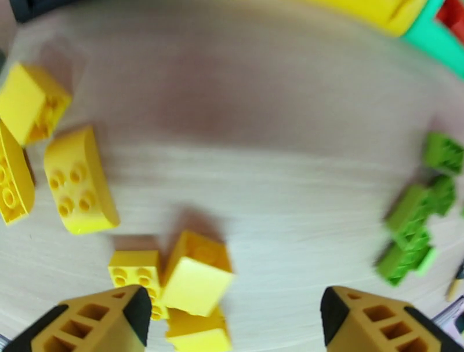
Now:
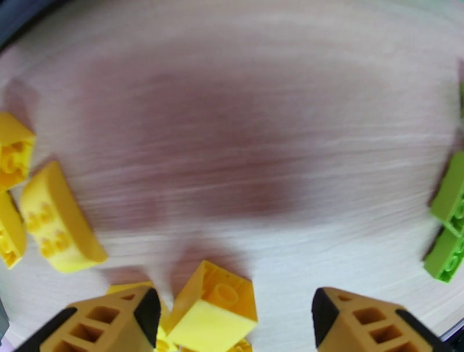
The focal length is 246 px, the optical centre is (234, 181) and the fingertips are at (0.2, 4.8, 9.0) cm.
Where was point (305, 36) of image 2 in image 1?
[320, 77]
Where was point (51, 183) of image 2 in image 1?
[87, 145]
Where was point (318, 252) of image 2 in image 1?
[294, 241]
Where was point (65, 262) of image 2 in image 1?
[82, 222]
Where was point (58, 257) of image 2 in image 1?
[77, 217]
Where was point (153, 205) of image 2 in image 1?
[168, 181]
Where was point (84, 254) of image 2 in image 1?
[106, 217]
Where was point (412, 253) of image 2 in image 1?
[367, 258]
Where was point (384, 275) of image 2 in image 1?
[343, 272]
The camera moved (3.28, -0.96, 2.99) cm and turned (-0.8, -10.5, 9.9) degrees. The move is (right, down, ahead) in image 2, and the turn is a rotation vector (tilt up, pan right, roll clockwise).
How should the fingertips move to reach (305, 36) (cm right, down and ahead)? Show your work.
In image 1: (320, 77)
Lens distortion: small
With the camera's turn undone = (320, 77) rotated by (0.8, 10.5, -9.9) degrees = (353, 46)
Parallax in x = 353 - 305 = 48 px
Pixels from centre = 353 - 234 = 119 px
Depth = (focal length · move right - pixels from centre · move ahead) / parallax = (246 · 3.28 - 119 · 2.99) / 48 = (806.88 - 355.81) / 48 = 451.07 / 48 = 9.4 cm
Right of the camera ≈ 3.3 cm
Down from the camera ≈ -6.7 cm
From the fingertips = (right, down, depth) - fingertips = (3.3, -6.7, 9.4) - (0.2, 4.8, 9.0) = (3.1, -11.5, 0.4) cm
Between the fingers? no
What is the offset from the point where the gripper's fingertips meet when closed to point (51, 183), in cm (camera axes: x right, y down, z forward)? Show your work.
In image 1: (87, 145)
Lens distortion: too large to triangulate
Depth ≈ 9.7 cm
Right of the camera ≈ -9.4 cm
Down from the camera ≈ 0.1 cm
From the fingertips = (right, down, depth) - fingertips = (-9.4, 0.1, 9.7) - (0.2, 4.8, 9.0) = (-9.6, -4.7, 0.7) cm
Between the fingers? no
